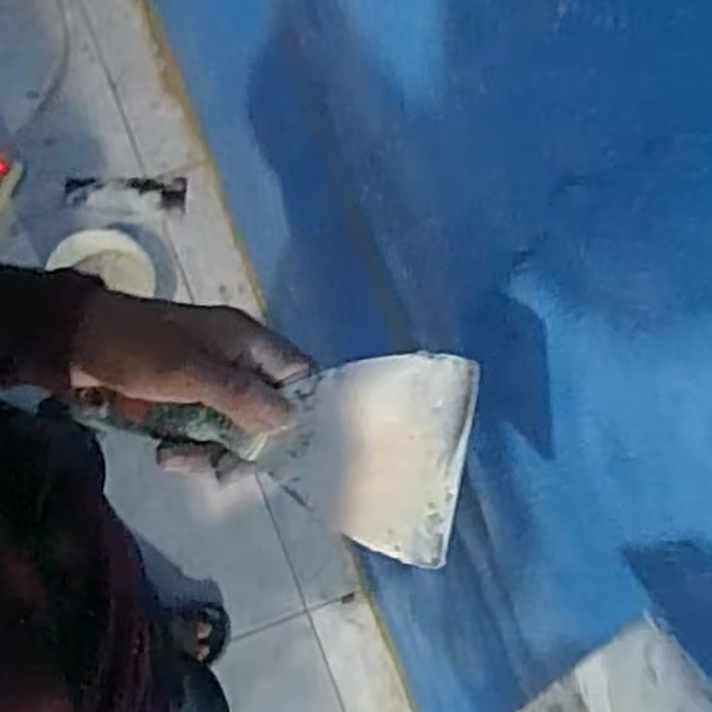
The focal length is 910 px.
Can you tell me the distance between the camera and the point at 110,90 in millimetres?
1699

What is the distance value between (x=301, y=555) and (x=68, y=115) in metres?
0.924

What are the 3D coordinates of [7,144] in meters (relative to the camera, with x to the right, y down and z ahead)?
(-0.649, -0.390, 1.681)

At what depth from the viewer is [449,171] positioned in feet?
3.729

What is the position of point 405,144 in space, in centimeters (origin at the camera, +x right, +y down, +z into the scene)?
(6.0, -26.2, 117.1)

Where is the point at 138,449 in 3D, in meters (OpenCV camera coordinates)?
(-0.354, 0.152, 1.443)

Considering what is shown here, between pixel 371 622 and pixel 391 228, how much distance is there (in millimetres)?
672

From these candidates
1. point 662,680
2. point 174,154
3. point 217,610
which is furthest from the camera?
point 174,154

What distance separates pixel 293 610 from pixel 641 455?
109.2 cm

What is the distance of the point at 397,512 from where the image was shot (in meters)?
0.417

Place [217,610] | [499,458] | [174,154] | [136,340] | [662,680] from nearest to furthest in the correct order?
1. [662,680]
2. [136,340]
3. [499,458]
4. [217,610]
5. [174,154]

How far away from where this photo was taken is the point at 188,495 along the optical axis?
145.9 centimetres

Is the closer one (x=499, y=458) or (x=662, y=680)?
(x=662, y=680)

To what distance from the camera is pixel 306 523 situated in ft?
4.722

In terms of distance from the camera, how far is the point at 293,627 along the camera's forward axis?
142.8cm

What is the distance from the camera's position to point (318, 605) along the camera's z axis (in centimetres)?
144.7

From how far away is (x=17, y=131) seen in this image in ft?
5.593

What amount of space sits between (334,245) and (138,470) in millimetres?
513

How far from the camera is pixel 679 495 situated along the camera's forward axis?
0.410 m

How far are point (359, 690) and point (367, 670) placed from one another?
0.137ft

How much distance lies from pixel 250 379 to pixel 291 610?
109.2 cm

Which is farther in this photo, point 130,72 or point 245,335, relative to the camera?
point 130,72

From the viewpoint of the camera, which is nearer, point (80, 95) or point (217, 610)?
point (217, 610)
